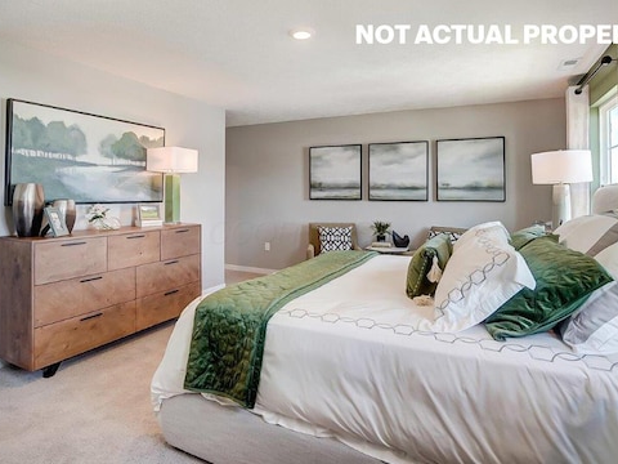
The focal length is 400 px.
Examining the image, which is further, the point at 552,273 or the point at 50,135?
the point at 50,135

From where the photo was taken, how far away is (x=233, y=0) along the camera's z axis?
2.26 m

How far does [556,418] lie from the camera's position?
120 cm

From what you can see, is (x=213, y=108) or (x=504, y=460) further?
(x=213, y=108)

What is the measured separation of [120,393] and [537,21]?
11.6ft

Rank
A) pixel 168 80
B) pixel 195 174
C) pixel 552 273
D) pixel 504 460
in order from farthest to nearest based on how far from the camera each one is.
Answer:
pixel 195 174
pixel 168 80
pixel 552 273
pixel 504 460

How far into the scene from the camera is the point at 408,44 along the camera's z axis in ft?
9.65

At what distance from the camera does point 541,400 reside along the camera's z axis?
122 centimetres

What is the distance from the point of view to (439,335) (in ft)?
4.79

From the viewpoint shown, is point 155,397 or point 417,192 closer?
point 155,397

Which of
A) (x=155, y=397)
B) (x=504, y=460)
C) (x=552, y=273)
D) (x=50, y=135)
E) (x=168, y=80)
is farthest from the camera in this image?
(x=168, y=80)

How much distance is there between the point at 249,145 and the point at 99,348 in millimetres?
3861

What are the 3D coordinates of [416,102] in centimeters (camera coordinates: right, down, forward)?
(125, -152, 474)

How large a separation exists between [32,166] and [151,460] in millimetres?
2322

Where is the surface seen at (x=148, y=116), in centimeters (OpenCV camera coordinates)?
(-161, -116, 393)

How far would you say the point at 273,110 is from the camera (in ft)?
16.7

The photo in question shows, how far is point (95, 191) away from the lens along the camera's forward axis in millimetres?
3388

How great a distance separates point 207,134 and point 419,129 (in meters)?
2.63

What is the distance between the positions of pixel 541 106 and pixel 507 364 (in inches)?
170

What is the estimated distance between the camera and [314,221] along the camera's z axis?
578 centimetres

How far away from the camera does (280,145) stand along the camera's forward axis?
5923 millimetres

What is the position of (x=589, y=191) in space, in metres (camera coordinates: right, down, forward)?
(2.51, -0.36, 3.71)

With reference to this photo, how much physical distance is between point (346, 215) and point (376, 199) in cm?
48
